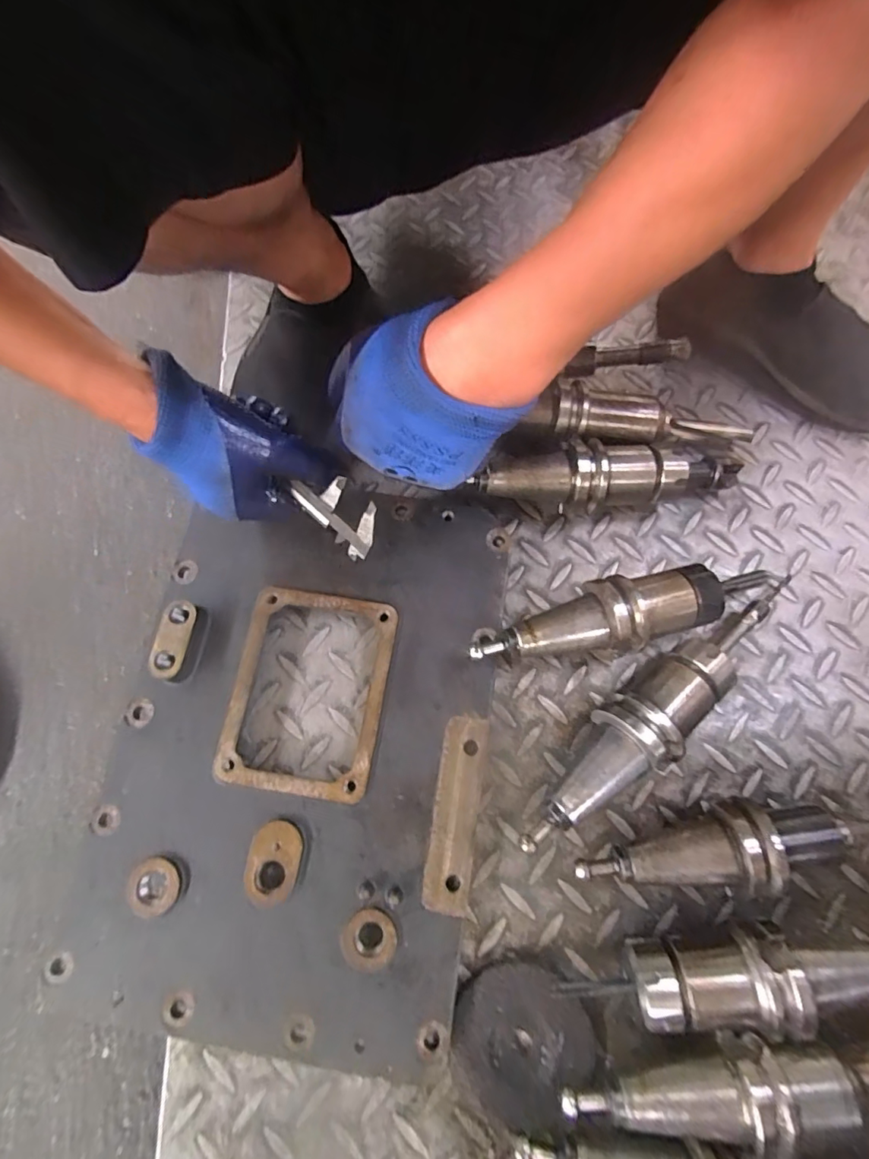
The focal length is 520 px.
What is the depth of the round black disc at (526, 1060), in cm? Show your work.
Endpoints: (525, 959), (525, 1137)
Real size ~ 11.7 cm
Size in pixels = 1137 - 959 = 178 px
Distance from the camera = focal length * real size / size in pixels = 520 * 11.7 / 178 = 34.2 cm
